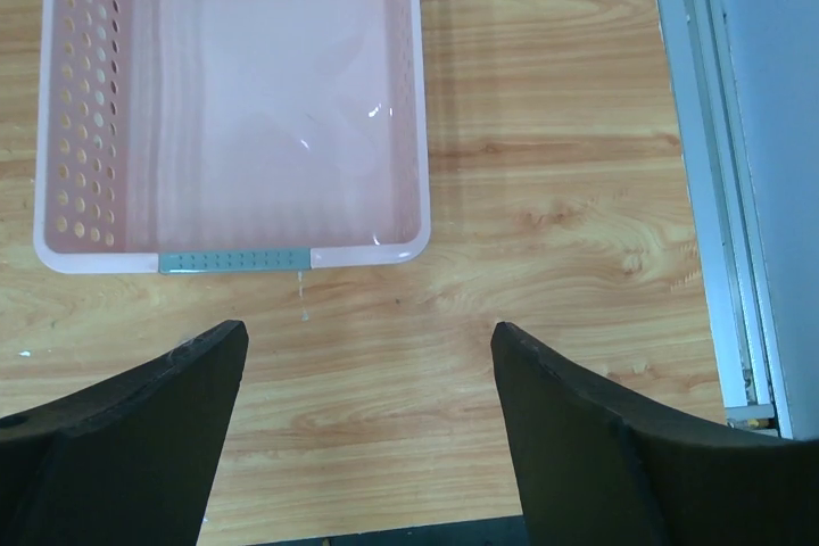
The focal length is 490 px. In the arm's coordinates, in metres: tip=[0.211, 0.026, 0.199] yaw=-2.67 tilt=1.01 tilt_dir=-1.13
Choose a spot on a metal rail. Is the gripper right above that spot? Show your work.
Metal rail: at (728, 228)
Where the gripper would land: (367, 338)
Error right in the picture ≈ 0.290 m
Error up in the picture ≈ 0.088 m
Picture right, in the arm's axes = (cos(yaw), sin(yaw)) = (cos(-2.67), sin(-2.67)) = (-0.891, -0.454)
Picture up, in the arm's axes = (-sin(yaw), cos(yaw)) = (0.454, -0.891)
Move = error right * picture right + error up * picture up = 0.290 * (-0.891, -0.454) + 0.088 * (0.454, -0.891) = (-0.218, -0.210) m
Goal = tip + move = (0.211, 0.026) + (-0.218, -0.210) = (-0.007, -0.184) m
Distance to move = sqrt((-0.218)^2 + (-0.210)^2) = 0.303 m
Lined up (within 0.02 m)? 0.303 >= 0.02, so no
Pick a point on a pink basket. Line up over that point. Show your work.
Pink basket: at (412, 137)
Where the gripper would land: (367, 338)
Error right in the picture ≈ 0.025 m
Error up in the picture ≈ 0.115 m
Picture right, in the arm's axes = (cos(yaw), sin(yaw)) = (cos(-2.67), sin(-2.67)) = (-0.891, -0.454)
Picture up, in the arm's axes = (-sin(yaw), cos(yaw)) = (0.454, -0.891)
Move = error right * picture right + error up * picture up = 0.025 * (-0.891, -0.454) + 0.115 * (0.454, -0.891) = (0.030, -0.114) m
Goal = tip + move = (0.211, 0.026) + (0.030, -0.114) = (0.241, -0.088) m
Distance to move = sqrt(0.030^2 + (-0.114)^2) = 0.118 m
Lined up already (within 0.02 m)? 0.118 >= 0.02, so no
